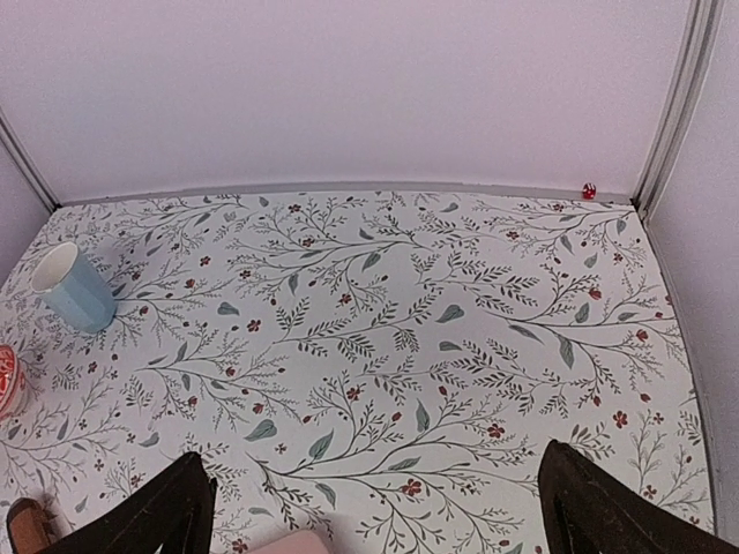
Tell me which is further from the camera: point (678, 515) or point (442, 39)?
point (442, 39)

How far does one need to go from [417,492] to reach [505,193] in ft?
1.34

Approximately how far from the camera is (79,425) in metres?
0.36

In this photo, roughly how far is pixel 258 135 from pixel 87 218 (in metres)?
0.40

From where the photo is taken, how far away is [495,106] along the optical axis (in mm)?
463

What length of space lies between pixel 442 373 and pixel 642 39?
46.5 cm

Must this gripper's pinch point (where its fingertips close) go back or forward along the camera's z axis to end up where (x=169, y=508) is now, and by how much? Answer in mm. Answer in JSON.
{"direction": "back", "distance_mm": 21}

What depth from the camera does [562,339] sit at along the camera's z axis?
0.37m

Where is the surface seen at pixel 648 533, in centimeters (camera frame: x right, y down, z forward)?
(5.1, 4.8, 4.9)

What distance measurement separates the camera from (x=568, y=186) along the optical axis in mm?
538

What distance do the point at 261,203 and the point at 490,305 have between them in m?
0.36

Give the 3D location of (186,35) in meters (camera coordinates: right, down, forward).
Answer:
(-0.249, -0.322, 0.423)

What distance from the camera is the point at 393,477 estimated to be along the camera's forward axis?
12.24 inches

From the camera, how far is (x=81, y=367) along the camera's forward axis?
411mm

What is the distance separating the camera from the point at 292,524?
0.951 feet

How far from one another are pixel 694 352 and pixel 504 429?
25.3cm

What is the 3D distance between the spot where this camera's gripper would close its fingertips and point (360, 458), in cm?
25.7

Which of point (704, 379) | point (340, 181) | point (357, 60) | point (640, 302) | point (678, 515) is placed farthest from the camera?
point (340, 181)

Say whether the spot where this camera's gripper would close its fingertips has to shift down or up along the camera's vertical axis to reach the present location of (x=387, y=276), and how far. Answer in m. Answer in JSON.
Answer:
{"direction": "up", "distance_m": 0.050}

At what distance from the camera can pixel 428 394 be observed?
1.171ft

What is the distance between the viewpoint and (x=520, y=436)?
31.8cm

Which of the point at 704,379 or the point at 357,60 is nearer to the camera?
the point at 704,379

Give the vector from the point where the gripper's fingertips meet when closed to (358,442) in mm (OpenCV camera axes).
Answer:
(-13, 100, 241)

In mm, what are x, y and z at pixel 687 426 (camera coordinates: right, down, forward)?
(318, 153, 287)

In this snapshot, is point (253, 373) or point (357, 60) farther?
point (357, 60)

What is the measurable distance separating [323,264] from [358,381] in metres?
0.16

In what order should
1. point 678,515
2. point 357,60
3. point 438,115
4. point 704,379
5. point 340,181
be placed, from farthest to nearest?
point 340,181
point 438,115
point 357,60
point 704,379
point 678,515
